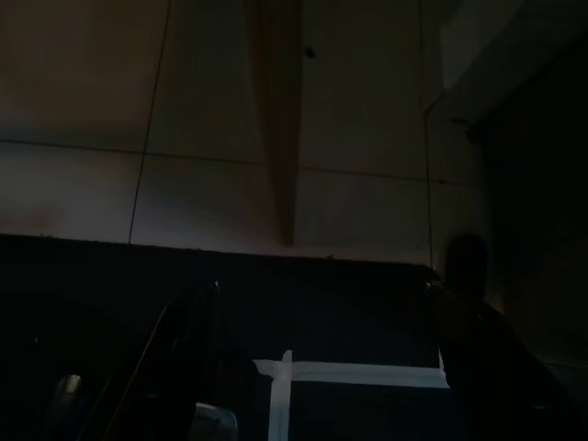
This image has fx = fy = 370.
[request] 300 millimetres — is point <332, 250> closer than that to the camera?
[reply] no
[request] How distant is point <489, 42> from point <166, 55> in millimetres? No need to be exact. Reply in plain English.
[reply] approx 547 millimetres
[request] Is point <489, 42> located more distant from the camera compared to point <463, 121>?
[reply] no
[request] is the camera less than 300 millimetres away from point <425, 258>
[reply] no
[request] How far from point <434, 197> is point <332, 250> in millimetres? No need to be exact. Reply in plain English.
[reply] Just about 206 millimetres.
[request] how far is it point <425, 258> to point <463, 121>
(Unit: millimetres) No need to be exact. Reply in plain English.
[reply] Around 263 millimetres, point to point.
[request] What's the camera's distance to point <434, 197> in millimetres? No need to be exact. Reply in plain English.
[reply] 656 millimetres from the camera.
[request] distance camera point <416, 212>
(Unit: millimetres) No need to be exact. Reply in plain English.
[reply] 649 millimetres.
